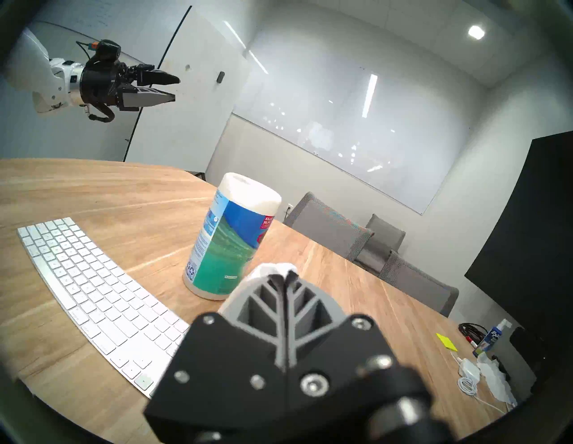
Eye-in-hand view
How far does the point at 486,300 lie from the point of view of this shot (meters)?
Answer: About 0.986 meters
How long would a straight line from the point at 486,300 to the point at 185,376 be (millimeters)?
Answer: About 1539 millimeters
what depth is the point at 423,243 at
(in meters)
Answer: About 2.098 meters
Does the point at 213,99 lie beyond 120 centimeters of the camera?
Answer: Yes
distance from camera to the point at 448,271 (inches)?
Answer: About 58.4 inches
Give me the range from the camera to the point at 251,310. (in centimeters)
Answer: About 9.3 centimeters
